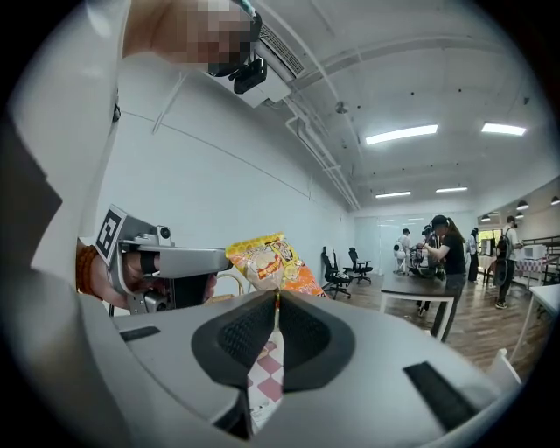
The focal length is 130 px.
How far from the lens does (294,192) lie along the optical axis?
6.999 feet

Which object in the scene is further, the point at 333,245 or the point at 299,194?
the point at 333,245

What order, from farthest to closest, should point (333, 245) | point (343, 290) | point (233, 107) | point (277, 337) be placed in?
1. point (333, 245)
2. point (343, 290)
3. point (233, 107)
4. point (277, 337)

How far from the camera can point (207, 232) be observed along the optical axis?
1.11m

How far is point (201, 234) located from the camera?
41.83 inches

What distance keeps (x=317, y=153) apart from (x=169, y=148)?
204.4 cm

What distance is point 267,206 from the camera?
167.0 centimetres

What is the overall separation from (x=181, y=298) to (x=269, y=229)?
5.086 ft

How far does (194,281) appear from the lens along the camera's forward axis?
0.467 feet

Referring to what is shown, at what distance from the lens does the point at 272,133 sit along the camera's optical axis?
5.885ft

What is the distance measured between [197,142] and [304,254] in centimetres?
220.3

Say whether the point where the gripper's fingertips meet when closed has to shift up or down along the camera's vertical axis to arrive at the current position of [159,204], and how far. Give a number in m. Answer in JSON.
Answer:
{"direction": "up", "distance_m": 0.202}

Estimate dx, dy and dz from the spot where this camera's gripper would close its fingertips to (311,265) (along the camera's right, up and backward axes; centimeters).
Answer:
(65.0, -77.2, -236.1)

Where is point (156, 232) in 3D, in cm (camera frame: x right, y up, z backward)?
(-17.8, -1.3, -15.1)

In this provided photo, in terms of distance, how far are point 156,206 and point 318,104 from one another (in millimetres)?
2710

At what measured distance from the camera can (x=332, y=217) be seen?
345.4 cm

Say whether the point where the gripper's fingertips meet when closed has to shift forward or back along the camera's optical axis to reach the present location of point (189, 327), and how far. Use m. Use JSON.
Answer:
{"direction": "back", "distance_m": 0.054}

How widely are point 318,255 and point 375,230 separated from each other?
3018 millimetres

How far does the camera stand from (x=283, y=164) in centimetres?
195.1

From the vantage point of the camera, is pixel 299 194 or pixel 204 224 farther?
pixel 299 194

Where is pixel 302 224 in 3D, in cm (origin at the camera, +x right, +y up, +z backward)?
(42.0, -1.6, -226.7)

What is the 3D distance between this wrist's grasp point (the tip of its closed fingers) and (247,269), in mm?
26

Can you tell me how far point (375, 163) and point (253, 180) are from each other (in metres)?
3.70

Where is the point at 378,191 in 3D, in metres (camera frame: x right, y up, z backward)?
(3.709, 1.198, -4.107)

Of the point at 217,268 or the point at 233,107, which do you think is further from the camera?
the point at 233,107

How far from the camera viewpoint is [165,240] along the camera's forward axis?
0.525 feet

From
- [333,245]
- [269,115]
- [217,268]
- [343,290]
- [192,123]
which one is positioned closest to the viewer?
[217,268]
